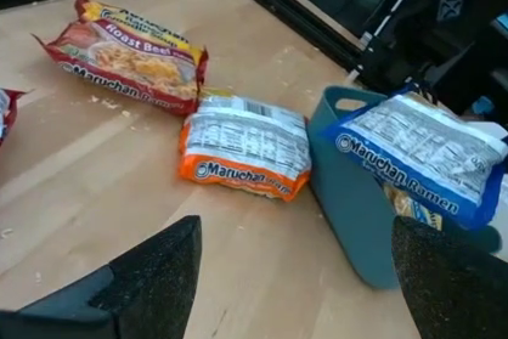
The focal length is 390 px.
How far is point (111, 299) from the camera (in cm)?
6.1
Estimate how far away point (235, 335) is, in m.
0.27
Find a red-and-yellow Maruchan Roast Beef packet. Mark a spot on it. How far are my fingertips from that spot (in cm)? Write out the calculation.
Where the fingertips would meet: at (295, 230), depth ≈ 11.0 cm
Red-and-yellow Maruchan Roast Beef packet: at (148, 71), depth ≈ 35.1 cm
Ahead = object depth − fingertip depth = 35.1 − 11.0 = 24.1 cm
Right of the fingertips ≈ -10.9 cm
Down from the fingertips ≈ -10.0 cm
Distance = √(ahead² + right² + down²) = √(24.1² + (-10.9)² + (-10.0)²) = 28.3 cm
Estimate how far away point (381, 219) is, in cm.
33.6
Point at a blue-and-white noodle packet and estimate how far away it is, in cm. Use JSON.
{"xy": [427, 153], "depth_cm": 30.8}
